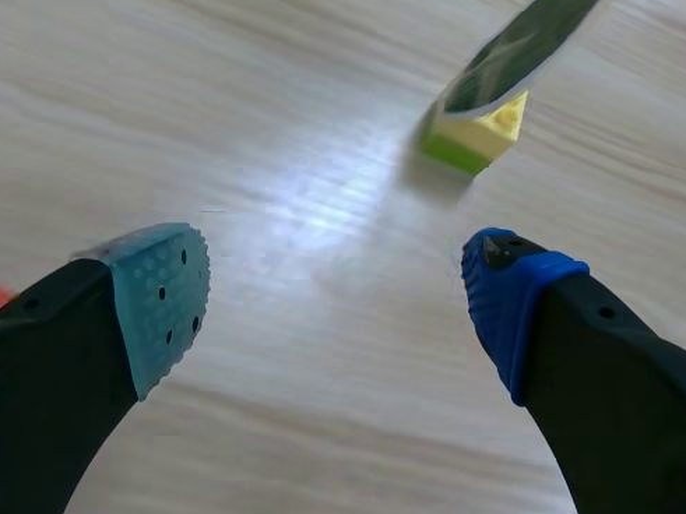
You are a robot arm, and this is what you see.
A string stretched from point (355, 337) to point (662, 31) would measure 38.2 centimeters.
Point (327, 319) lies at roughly 25.0 centimeters from the camera.
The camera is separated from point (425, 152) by 29.9 centimeters.
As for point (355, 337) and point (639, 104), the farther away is point (639, 104).
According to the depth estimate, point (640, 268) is 33.0 centimeters from the camera.
